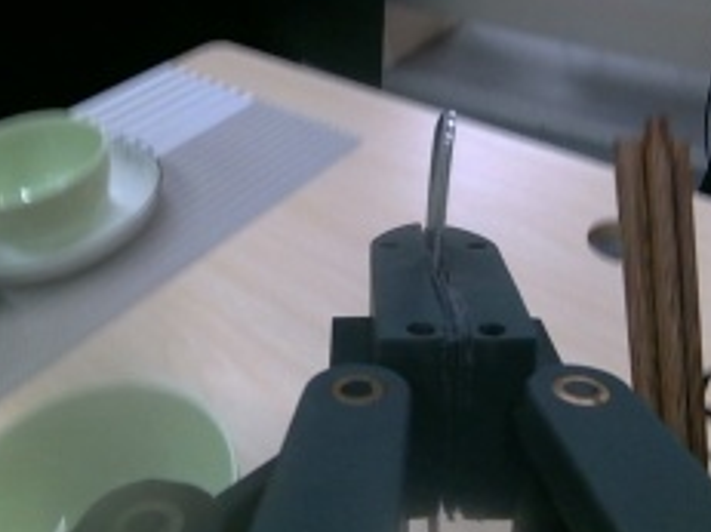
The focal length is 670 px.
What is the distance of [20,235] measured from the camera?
48.8 centimetres

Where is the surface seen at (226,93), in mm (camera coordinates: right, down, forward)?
(-138, -184, 708)

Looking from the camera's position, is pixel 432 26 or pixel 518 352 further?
pixel 432 26

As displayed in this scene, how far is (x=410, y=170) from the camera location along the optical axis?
0.57 metres

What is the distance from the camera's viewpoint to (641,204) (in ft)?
0.72

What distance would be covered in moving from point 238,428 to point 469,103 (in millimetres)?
1751

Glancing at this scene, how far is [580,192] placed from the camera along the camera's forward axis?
53.4 cm

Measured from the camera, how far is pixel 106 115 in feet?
2.27

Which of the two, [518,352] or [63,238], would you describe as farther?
[63,238]

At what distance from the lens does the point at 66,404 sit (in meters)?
0.31

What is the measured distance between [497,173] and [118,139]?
0.34 m

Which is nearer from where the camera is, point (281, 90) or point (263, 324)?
point (263, 324)

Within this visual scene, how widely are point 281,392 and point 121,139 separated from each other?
1.039 feet

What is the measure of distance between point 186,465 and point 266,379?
0.10 meters

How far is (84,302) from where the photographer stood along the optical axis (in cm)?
48.4

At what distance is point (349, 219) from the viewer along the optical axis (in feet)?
1.74

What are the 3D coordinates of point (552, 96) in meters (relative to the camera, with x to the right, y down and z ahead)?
(0.594, -0.511, 1.982)

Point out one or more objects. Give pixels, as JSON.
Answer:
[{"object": "thin metal utensil", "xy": [441, 176]}]
